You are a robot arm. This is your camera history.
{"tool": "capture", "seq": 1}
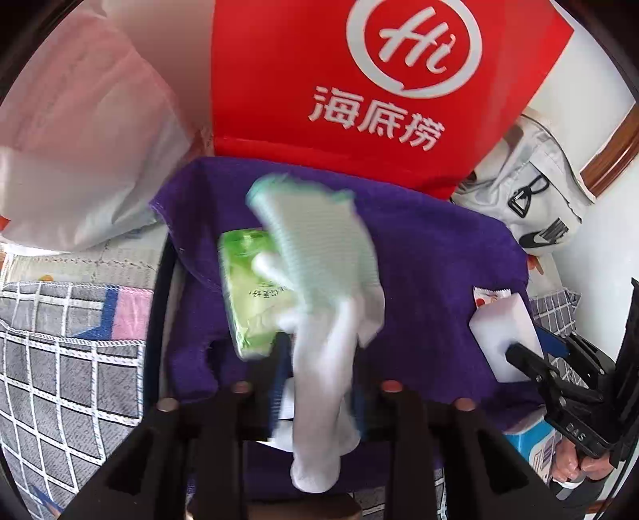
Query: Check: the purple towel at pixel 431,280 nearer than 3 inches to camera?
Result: no
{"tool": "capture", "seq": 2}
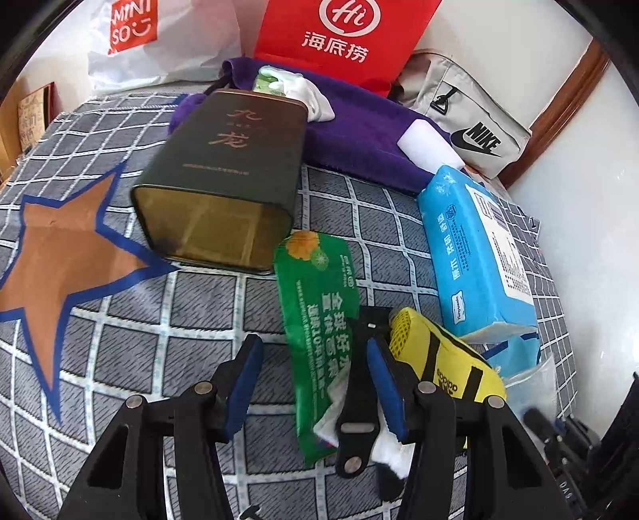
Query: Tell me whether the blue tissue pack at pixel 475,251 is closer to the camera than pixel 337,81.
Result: yes
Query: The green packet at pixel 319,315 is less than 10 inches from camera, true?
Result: yes
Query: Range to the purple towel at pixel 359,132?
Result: 10.5 inches
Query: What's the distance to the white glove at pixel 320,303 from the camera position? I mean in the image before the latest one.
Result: 4.3 inches
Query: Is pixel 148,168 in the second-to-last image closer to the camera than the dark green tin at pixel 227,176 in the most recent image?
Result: no
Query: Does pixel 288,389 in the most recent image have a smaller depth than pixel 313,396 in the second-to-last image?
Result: no
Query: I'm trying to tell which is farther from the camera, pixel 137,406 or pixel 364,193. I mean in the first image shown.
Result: pixel 364,193
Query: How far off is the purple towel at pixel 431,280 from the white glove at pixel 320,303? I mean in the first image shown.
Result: 5.3 inches
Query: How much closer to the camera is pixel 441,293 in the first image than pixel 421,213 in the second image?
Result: 1.3 inches
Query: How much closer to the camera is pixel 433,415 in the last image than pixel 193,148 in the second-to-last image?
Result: 3.7 inches
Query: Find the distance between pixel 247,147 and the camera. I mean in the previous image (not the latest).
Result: 6.1 inches
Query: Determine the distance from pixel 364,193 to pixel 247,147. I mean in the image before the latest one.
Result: 3.8 inches
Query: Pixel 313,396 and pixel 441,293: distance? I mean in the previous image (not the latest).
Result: 6.1 inches
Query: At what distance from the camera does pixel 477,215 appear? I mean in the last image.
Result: 6.5 inches
